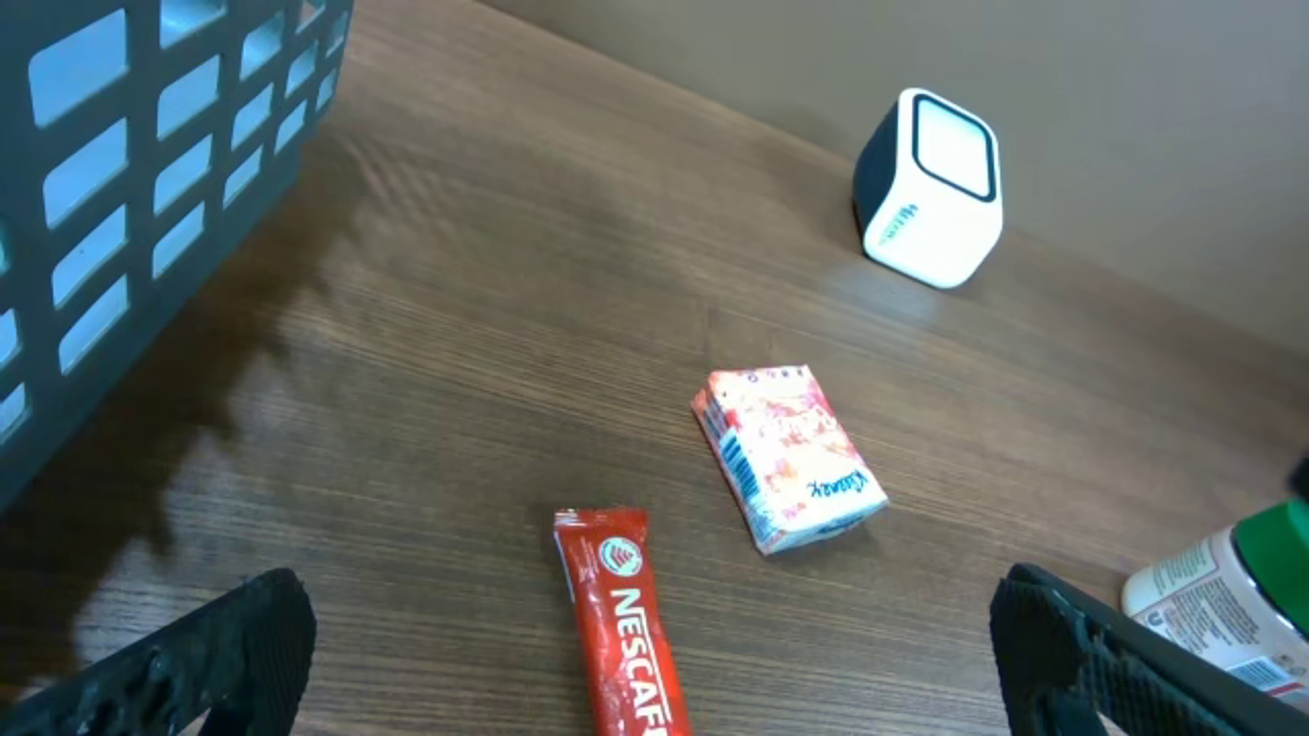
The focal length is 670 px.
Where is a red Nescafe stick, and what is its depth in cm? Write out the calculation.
Location: (639, 704)
Edges: (581, 631), (657, 615)
Size in pixels = sqrt((657 - 581)**2 + (631 - 615)**2) = 78 px
Real size ~ 2.4 cm
Distance = focal length * real size / size in pixels = 670 * 2.4 / 78 = 20.6 cm
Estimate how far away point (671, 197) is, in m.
0.418
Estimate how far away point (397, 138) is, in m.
0.346
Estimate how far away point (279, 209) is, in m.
0.278
